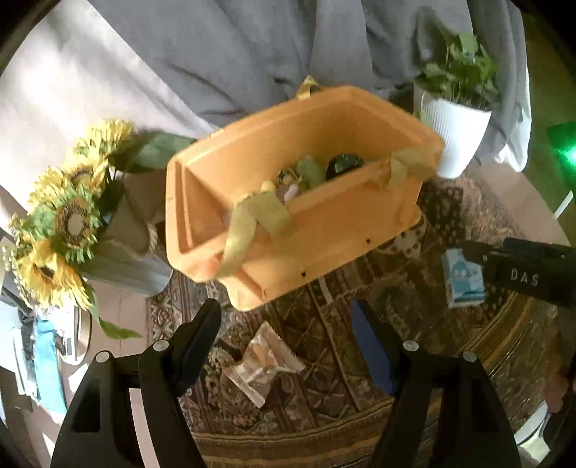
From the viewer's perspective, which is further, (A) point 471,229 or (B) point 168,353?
(A) point 471,229

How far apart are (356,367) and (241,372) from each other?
130 mm

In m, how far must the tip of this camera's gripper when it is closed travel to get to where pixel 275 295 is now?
0.14

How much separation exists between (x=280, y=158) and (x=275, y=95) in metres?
0.11

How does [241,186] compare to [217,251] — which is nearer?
[217,251]

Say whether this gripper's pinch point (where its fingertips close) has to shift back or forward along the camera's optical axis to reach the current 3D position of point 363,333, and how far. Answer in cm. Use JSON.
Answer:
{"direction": "back", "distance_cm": 3.9}

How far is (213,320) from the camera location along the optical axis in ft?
0.33

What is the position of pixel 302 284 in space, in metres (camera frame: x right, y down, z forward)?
(0.020, 0.049, 0.269)

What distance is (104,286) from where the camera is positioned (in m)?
0.38

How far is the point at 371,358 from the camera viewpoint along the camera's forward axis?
0.258ft

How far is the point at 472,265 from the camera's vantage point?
0.673 feet

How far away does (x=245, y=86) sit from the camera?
25.7 cm

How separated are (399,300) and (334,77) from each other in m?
0.33

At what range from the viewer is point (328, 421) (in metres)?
0.19

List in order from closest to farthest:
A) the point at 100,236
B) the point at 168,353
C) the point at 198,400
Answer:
1. the point at 168,353
2. the point at 100,236
3. the point at 198,400

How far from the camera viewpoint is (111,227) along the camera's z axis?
200 millimetres

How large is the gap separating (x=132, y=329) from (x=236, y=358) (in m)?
0.22

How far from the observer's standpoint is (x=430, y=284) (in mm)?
237

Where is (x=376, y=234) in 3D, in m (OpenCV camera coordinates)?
(0.119, -0.013, 0.274)

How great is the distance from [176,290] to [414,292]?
0.35 meters

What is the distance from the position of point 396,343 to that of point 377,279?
0.20 metres

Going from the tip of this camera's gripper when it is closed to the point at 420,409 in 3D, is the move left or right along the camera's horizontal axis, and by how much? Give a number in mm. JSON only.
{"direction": "right", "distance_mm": 40}

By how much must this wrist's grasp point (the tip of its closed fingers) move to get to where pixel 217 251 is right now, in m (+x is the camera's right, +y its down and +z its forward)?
(-0.051, -0.030, 0.029)

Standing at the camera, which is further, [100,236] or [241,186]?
[241,186]

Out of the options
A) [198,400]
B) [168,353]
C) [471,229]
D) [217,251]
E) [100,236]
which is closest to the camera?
[168,353]

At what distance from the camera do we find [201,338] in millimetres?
85

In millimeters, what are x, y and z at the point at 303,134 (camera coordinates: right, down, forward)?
(26, -164, 299)
